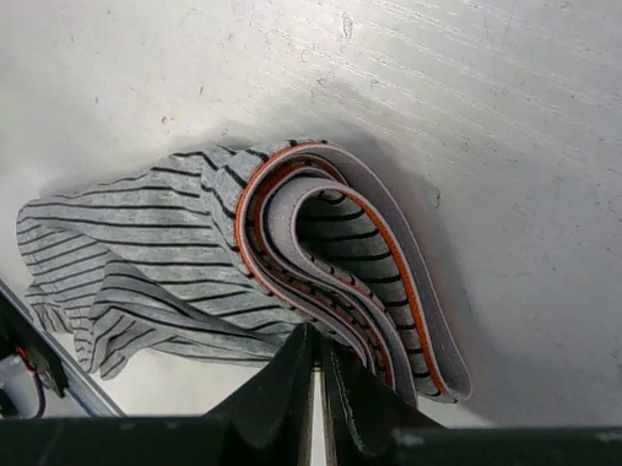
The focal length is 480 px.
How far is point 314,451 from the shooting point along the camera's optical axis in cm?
8.3

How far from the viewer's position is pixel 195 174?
155mm

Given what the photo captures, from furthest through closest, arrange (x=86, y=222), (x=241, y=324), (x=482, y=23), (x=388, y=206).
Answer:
1. (x=86, y=222)
2. (x=241, y=324)
3. (x=388, y=206)
4. (x=482, y=23)

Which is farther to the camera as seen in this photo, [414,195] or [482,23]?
[414,195]

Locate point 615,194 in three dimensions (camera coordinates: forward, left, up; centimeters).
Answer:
(8.5, -5.5, 0.7)

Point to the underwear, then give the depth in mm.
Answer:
(140, 255), 181 mm

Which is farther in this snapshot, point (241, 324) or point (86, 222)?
point (86, 222)

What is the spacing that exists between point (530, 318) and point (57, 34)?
19.5 centimetres

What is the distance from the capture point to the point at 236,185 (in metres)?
0.13

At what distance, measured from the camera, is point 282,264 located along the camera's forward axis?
0.12 m

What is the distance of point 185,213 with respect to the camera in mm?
163

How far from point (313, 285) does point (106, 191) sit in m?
0.12

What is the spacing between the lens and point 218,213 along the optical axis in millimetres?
134

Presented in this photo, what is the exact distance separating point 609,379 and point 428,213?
5.3 centimetres

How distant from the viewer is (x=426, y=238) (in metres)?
0.12

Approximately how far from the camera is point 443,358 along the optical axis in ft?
0.41

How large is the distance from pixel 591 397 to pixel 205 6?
0.14 meters

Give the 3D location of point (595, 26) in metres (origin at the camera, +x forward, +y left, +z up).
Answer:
(0.076, -0.046, 0.033)
